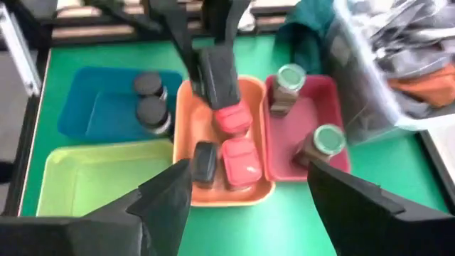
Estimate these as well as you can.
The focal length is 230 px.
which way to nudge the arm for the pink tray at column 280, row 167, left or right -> Right
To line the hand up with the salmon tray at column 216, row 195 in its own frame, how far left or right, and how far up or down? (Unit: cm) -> 3.0 cm to the left, 15.9 cm down
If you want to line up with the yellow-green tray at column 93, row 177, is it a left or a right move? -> Left
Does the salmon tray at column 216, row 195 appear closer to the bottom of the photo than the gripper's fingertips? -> Yes
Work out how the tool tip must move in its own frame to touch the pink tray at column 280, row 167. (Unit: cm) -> 8.1 cm to the right, 15.4 cm down, 27.0 cm forward
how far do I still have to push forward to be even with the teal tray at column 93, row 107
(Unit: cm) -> Around 33.2 cm
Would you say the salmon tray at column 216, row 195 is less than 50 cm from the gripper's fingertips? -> Yes
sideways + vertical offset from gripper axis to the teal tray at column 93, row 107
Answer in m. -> 0.272 m to the left, 0.058 m down
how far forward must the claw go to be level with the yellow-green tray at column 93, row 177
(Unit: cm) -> Around 24.1 cm
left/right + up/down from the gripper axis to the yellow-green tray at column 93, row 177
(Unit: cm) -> 24.2 cm to the left, 15.7 cm down
